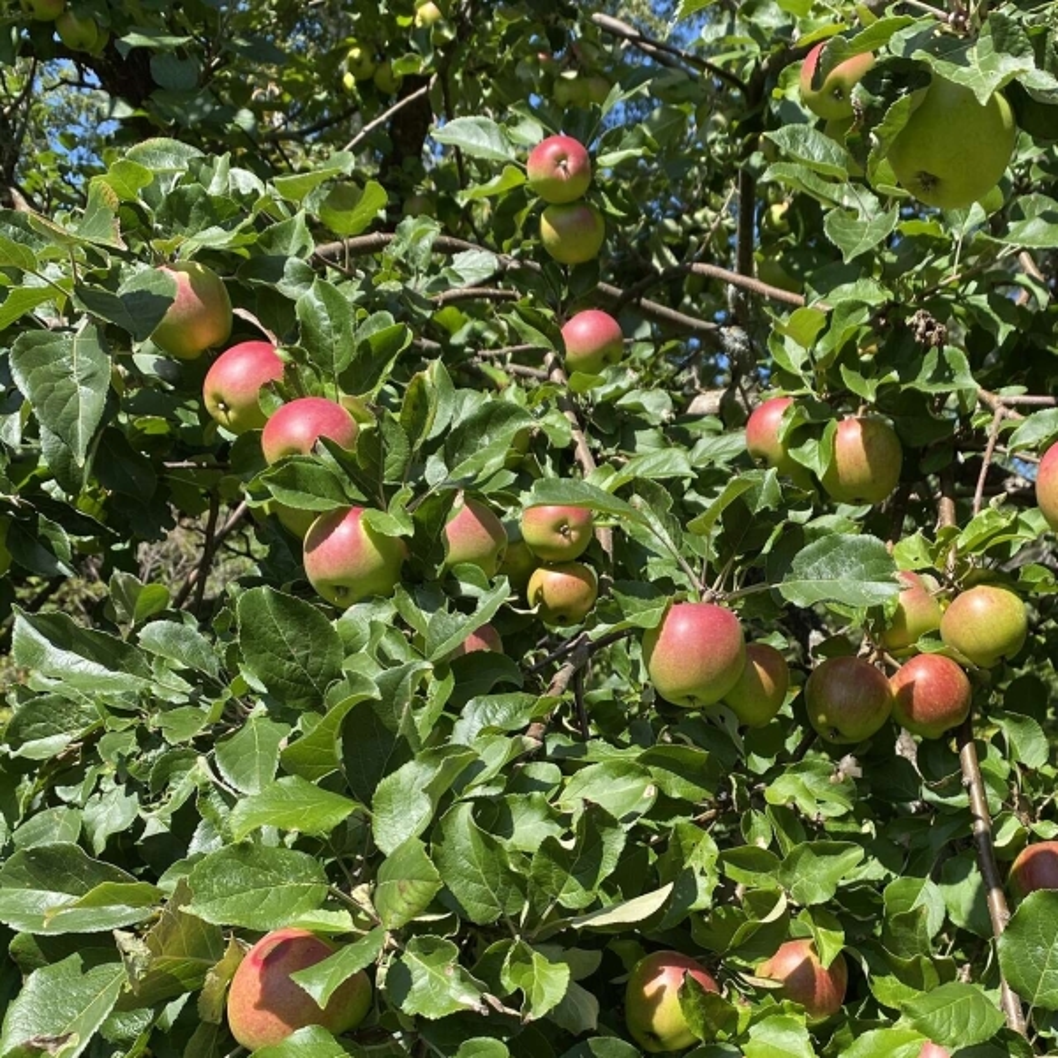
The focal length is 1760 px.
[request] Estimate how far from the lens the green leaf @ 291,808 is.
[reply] 840 mm.
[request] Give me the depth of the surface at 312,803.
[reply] 850 mm.
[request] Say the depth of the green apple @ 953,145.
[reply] 962 mm.
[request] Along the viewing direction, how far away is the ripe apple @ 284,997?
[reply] 847 mm.
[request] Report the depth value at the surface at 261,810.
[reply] 834 mm.
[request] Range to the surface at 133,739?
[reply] 1005 mm.
